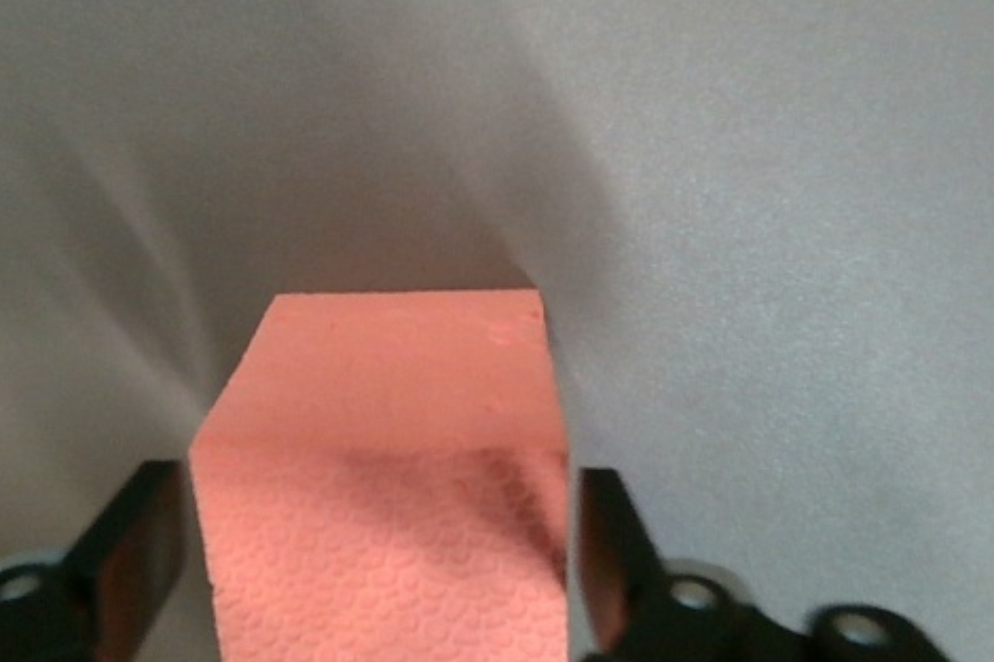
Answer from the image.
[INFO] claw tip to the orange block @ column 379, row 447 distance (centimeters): 4.8
